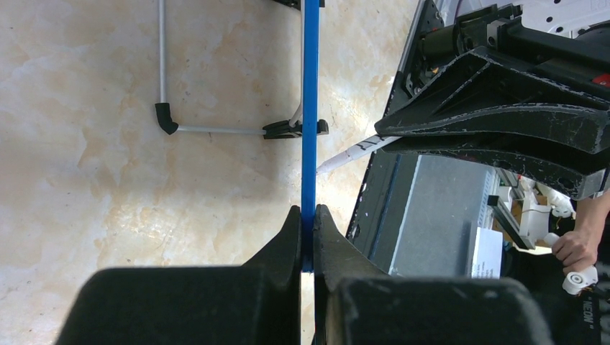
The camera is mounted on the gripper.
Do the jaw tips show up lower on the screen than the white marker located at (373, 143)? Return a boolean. True
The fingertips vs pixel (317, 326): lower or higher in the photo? Higher
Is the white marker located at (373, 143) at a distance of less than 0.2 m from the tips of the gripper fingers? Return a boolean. True
